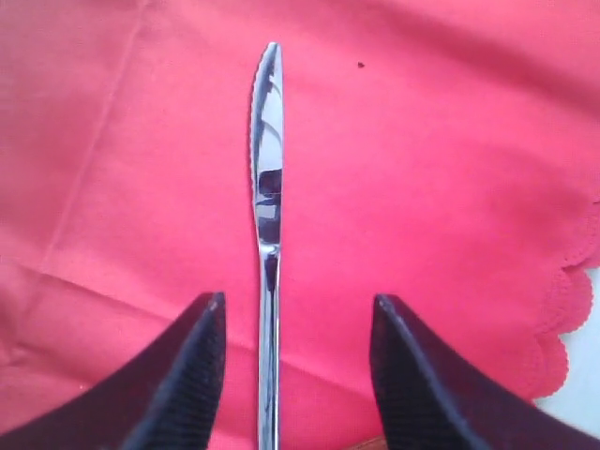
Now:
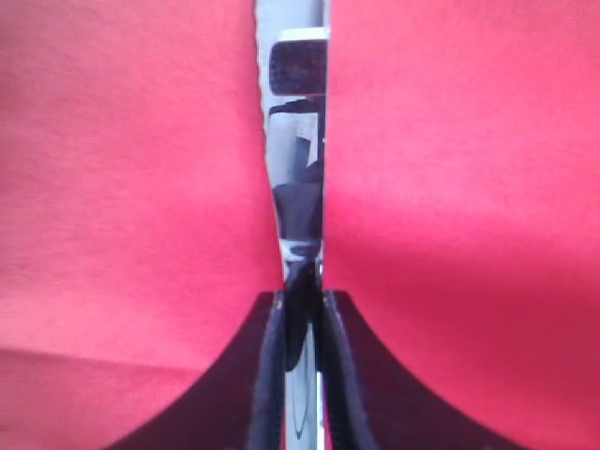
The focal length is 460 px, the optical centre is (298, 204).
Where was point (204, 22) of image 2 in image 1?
[215, 128]
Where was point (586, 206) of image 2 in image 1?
[412, 243]
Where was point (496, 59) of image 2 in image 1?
[364, 161]
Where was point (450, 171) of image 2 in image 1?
[340, 217]
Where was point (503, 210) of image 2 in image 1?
[369, 242]
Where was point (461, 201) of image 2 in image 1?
[346, 235]
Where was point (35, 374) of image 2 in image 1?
[78, 327]
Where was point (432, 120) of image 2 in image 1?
[331, 189]
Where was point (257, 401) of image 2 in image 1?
on the gripper
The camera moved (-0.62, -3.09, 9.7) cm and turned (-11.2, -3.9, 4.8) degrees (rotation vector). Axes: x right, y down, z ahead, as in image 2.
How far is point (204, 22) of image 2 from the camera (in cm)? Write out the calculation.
In image 1: (215, 128)
Lens distortion: small
Without the rotation = (215, 128) rotated by (11.2, 3.9, -4.8) degrees = (233, 39)
Shift in x = 233 − 204 = 29 px
Pixels from centre = 233 − 298 = -65 px
Depth = (focal length × move right − pixels from centre × move ahead) / shift = (460 × (-0.62) − (-65) × 9.7) / 29 = (-285.2 − (-630.5)) / 29 = 345.3 / 29 = 11.9 cm
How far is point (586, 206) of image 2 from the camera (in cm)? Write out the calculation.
In image 1: (412, 243)
Lens distortion: small
Without the rotation = (412, 243) rotated by (11.2, 3.9, -4.8) degrees = (446, 141)
Shift in x = 446 − 586 = -140 px
Pixels from centre = 446 − 298 = 148 px
Depth = (focal length × move right − pixels from centre × move ahead) / shift = (460 × (-0.62) − 148 × 9.7) / (-140) = (-285.2 − 1435.6) / (-140) = -1720.8 / (-140) = 12.3 cm
